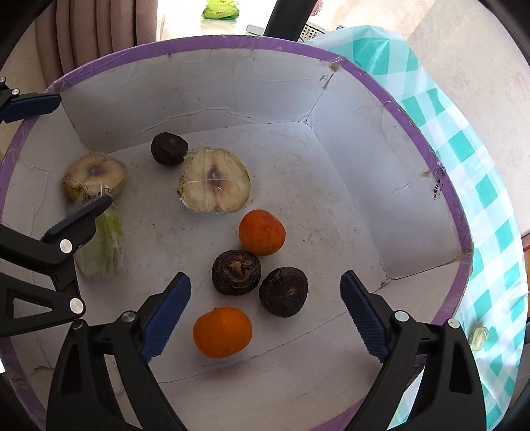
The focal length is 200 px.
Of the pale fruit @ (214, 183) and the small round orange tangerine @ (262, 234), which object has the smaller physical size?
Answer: The small round orange tangerine
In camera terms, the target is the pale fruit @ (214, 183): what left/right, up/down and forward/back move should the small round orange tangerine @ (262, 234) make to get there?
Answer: Left by 4.0 cm, up by 4.1 cm, forward by 1.1 cm
